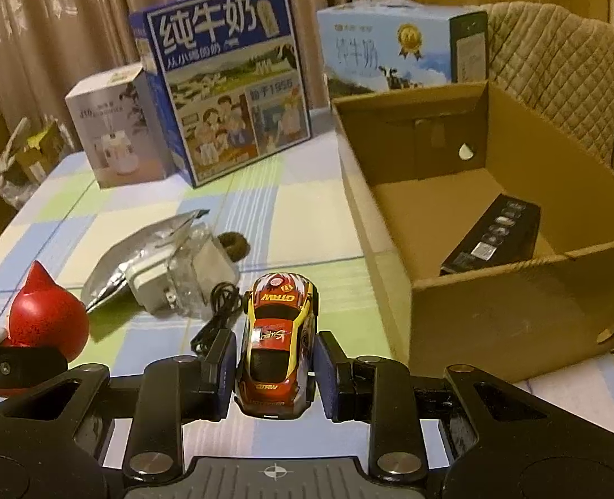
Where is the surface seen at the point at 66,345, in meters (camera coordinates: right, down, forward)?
(-0.116, 0.048, 0.179)

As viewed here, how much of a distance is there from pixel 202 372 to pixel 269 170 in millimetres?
572

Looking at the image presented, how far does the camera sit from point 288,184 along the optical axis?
60.8 centimetres

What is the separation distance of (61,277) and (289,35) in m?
0.490

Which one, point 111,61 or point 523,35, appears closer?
point 523,35

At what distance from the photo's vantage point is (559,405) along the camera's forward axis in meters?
0.280

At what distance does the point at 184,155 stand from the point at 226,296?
281 mm

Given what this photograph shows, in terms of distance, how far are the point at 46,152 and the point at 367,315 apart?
3.916 ft

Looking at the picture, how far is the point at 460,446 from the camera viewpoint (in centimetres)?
7.2

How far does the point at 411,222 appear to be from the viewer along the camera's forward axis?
0.499 metres

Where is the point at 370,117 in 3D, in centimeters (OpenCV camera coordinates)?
(8.1, -16.3, 50.7)

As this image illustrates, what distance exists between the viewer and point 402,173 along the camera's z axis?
55.9cm

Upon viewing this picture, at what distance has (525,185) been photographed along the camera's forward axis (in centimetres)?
46.2

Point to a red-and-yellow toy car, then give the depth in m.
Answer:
(276, 347), 0.143 m

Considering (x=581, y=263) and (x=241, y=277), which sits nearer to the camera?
(x=581, y=263)

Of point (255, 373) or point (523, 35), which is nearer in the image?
point (255, 373)

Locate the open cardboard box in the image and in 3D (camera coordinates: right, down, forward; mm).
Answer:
(531,301), at (145, 34, 245)

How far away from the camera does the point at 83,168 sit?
77.9cm

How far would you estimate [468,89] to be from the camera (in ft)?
1.609
